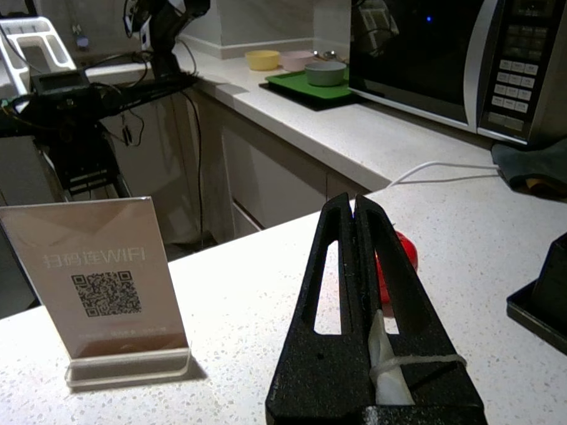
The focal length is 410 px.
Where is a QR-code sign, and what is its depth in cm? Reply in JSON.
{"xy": [98, 288], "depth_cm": 30.6}
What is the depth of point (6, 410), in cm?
31.0
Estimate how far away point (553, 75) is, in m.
0.601
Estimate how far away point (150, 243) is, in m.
0.291
